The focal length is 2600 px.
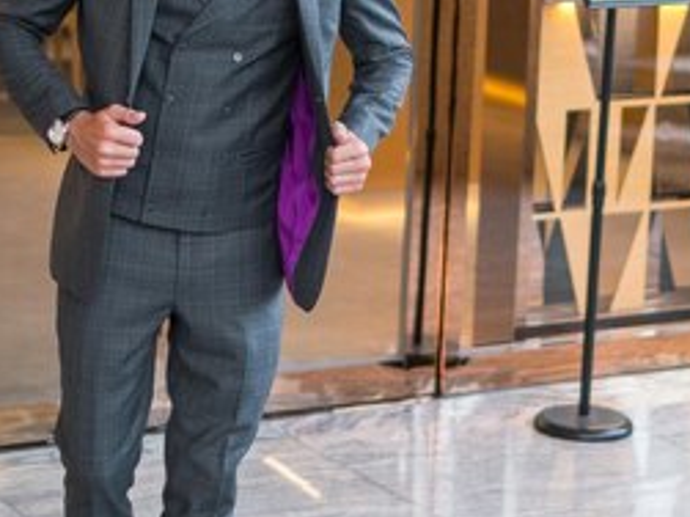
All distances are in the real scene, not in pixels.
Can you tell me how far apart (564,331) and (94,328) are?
3.28 metres

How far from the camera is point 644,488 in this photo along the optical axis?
637 centimetres

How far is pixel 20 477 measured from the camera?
620cm

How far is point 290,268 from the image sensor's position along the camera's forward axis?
4.26 metres

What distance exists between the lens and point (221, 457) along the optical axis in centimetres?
431

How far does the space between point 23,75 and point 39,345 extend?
2.35m

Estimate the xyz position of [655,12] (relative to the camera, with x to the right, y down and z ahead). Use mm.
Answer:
(873, -693, 7358)

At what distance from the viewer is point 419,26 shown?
6.94m

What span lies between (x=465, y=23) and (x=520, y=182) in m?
0.49

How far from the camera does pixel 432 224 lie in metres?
7.04

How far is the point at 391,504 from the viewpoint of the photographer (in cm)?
616

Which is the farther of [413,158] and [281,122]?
[413,158]

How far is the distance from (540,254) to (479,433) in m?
0.70

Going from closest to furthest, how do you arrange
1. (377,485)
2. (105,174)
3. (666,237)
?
(105,174)
(377,485)
(666,237)

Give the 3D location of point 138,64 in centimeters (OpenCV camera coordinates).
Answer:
(-33, -31, 415)

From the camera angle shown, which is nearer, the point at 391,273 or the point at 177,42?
the point at 177,42

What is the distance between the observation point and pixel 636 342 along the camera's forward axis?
297 inches

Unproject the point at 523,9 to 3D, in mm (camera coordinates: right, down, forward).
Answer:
(482, -672, 7038)

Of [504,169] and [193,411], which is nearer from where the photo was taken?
[193,411]

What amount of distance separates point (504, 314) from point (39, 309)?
1424mm

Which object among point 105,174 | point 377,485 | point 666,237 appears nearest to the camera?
point 105,174

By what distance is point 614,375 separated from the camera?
24.4ft

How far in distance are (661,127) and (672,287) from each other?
49 centimetres
